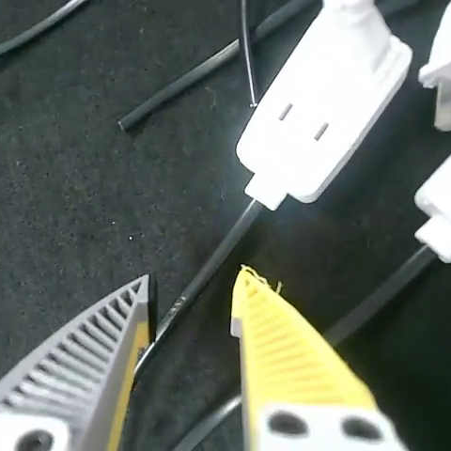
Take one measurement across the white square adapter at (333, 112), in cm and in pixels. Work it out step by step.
Actual span ≈ 3.1 cm
Edges: (276, 76), (366, 133)
Apparent span = √((366 - 276)² + (133 - 76)²) = 107 px
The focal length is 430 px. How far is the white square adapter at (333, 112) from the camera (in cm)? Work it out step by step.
Distance = focal length · actual span / apparent span = 430 · 3.1 / 107 = 12.5 cm
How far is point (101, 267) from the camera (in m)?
0.16
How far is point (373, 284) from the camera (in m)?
0.13
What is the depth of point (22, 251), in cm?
17.3
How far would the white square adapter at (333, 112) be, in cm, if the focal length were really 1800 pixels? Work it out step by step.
Distance = focal length · actual span / apparent span = 1800 · 3.1 / 107 = 52.1 cm
